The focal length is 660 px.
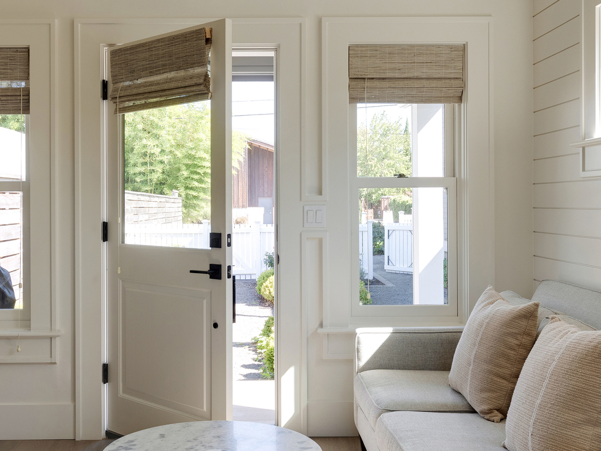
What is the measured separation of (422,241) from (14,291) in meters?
2.27

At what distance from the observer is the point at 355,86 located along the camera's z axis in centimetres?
362

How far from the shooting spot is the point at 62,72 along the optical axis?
341 centimetres

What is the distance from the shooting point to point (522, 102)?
3.72m

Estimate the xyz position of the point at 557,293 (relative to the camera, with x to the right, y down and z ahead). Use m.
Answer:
(1.12, 0.30, 3.11)

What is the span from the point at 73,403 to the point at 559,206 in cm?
268

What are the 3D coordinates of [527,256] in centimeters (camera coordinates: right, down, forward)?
(119, 16, 374)

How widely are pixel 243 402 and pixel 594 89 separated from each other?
8.92ft

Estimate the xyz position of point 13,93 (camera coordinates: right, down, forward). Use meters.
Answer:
(-1.56, -0.72, 3.40)

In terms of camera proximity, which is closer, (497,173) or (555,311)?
(555,311)

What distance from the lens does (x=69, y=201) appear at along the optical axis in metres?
3.43

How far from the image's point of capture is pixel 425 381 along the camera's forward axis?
303cm

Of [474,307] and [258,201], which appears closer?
[474,307]

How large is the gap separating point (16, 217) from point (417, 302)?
226 centimetres

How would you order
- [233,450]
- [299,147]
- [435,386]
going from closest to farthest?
[233,450], [435,386], [299,147]

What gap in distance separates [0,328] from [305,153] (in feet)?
6.32

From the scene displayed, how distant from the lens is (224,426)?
2.45 meters

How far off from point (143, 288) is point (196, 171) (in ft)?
2.26

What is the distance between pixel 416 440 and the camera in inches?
92.6

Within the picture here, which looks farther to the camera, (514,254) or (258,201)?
(258,201)

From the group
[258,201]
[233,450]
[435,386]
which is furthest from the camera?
[258,201]

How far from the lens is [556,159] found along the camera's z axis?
3.43 meters

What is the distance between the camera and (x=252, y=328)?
6.20 m
